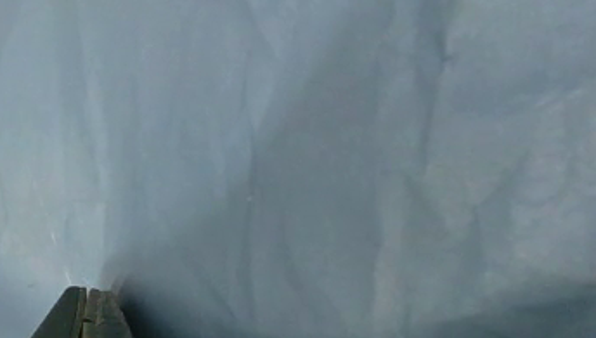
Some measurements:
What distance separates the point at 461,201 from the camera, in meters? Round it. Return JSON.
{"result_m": 0.09}
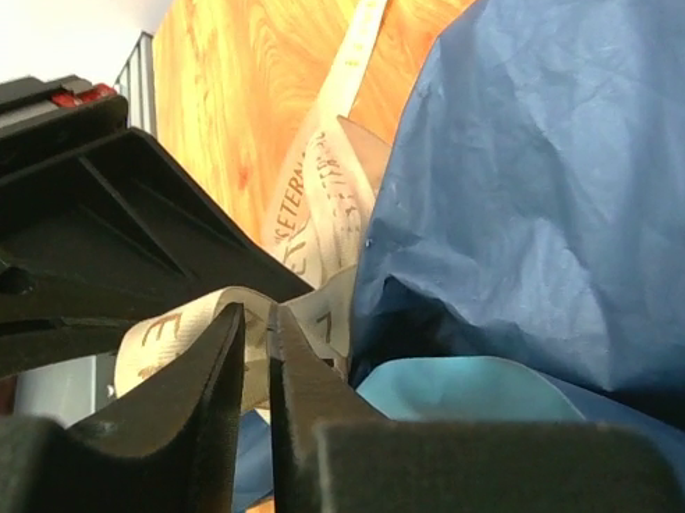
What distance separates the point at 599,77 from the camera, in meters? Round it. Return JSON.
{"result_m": 0.10}
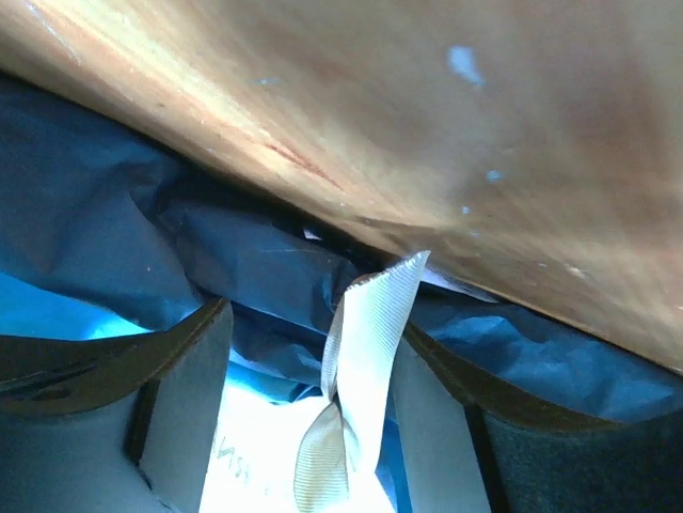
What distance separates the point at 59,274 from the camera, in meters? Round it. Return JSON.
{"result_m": 0.15}
